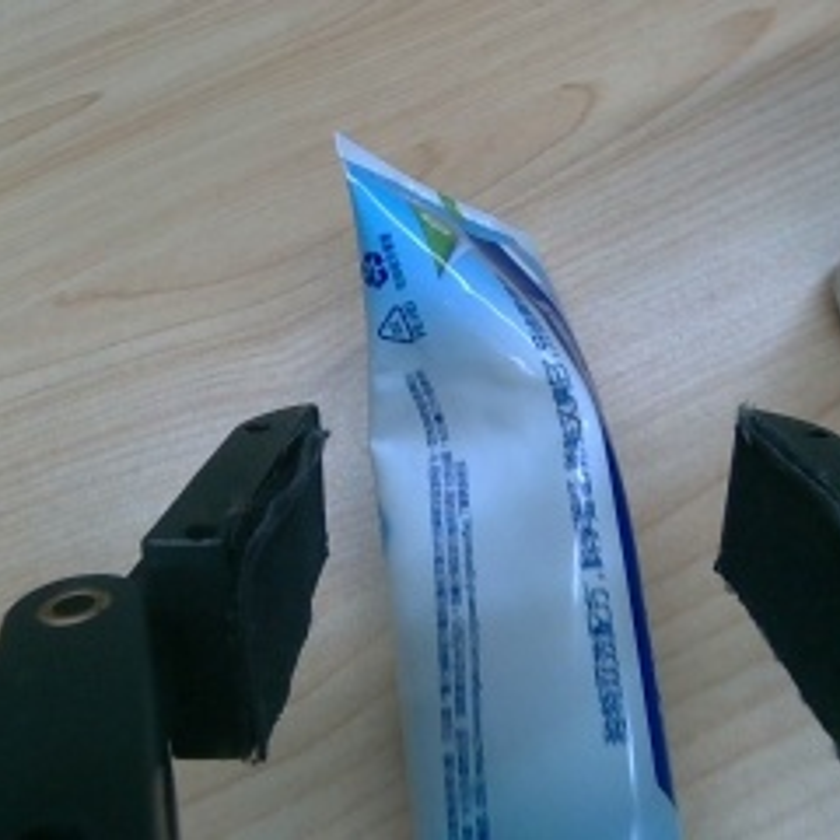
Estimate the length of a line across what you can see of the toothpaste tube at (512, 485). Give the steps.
Physical size ≈ 4.3 cm
Endpoints: (378, 505), (617, 471)
Apparent size = √((617 − 378)² + (505 − 471)²) = 241 px
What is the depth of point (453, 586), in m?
0.124
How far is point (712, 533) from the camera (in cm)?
15.1
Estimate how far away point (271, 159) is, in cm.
19.1
